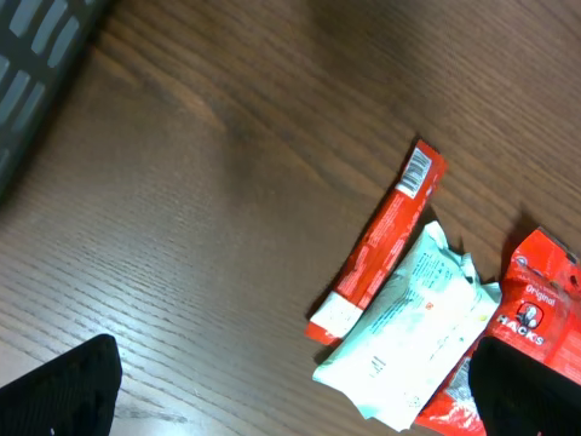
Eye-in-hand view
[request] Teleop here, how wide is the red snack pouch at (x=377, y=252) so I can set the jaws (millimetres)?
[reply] 28 millimetres
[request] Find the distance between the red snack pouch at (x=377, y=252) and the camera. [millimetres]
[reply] 269 millimetres
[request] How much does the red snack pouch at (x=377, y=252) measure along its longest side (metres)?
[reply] 0.154 metres
